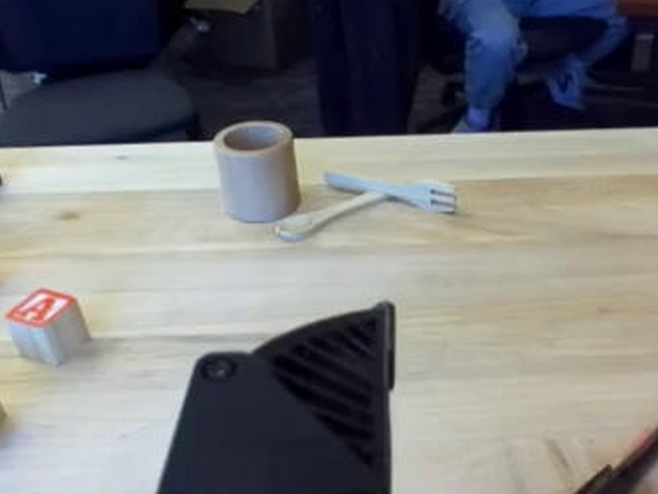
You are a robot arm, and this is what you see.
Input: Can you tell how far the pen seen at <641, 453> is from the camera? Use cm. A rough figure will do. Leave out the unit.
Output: 33
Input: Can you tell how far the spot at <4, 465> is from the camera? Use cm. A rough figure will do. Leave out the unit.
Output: 36
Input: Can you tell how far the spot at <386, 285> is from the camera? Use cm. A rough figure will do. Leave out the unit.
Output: 45
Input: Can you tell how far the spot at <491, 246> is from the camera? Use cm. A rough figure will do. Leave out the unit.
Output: 48
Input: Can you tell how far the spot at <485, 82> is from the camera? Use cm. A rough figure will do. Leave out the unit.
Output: 193
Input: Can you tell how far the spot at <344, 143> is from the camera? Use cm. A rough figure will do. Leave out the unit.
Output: 60
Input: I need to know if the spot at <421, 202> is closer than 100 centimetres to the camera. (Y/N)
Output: Y
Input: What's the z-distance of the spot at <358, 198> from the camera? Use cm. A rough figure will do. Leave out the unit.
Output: 53
